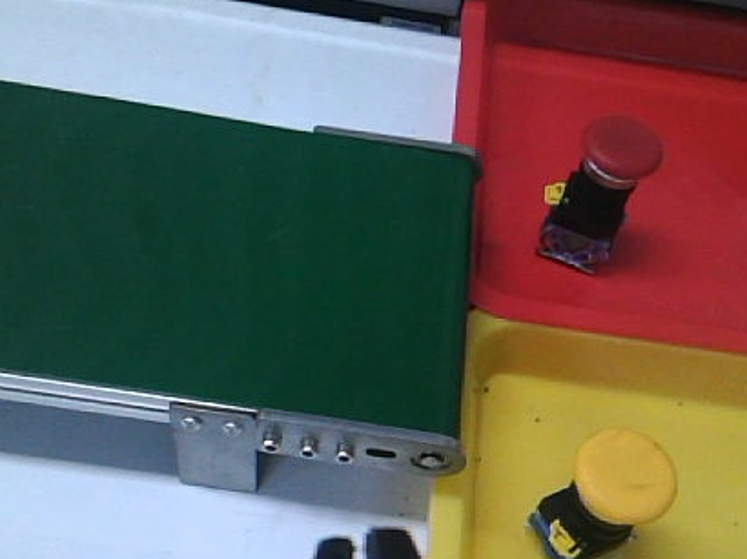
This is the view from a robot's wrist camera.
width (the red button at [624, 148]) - 37 mm.
